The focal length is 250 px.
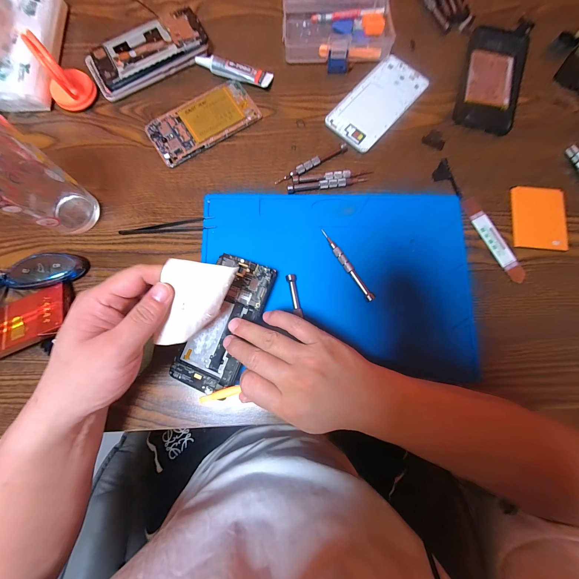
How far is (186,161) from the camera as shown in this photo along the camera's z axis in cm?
32.9

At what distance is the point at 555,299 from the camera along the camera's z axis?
0.298 m

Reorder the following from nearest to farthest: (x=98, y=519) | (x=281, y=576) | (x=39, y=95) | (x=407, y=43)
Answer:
1. (x=281, y=576)
2. (x=39, y=95)
3. (x=407, y=43)
4. (x=98, y=519)

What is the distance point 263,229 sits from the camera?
31.4cm

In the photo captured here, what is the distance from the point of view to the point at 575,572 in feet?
0.621

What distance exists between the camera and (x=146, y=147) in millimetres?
334

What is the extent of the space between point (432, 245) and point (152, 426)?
0.388 meters

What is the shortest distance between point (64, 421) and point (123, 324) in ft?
0.265

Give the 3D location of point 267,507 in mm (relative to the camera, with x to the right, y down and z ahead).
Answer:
(-26, 259, 300)

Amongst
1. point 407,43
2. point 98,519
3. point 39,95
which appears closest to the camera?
point 39,95

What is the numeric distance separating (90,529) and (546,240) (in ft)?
2.665

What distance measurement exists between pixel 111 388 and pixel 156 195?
238 millimetres

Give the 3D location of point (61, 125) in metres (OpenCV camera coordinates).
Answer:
(-0.306, -0.220, 0.338)

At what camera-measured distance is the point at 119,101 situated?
0.341 metres

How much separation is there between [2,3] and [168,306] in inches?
18.52

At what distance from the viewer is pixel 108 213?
317 millimetres

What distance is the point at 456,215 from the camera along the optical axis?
1.052 feet

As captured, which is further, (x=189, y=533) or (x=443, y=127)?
(x=443, y=127)

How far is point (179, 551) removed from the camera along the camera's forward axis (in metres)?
0.245

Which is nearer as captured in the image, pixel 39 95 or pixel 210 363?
pixel 210 363

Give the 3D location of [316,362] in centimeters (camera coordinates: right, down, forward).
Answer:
(2.3, 6.2, 21.5)

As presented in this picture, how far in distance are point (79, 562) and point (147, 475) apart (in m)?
0.136
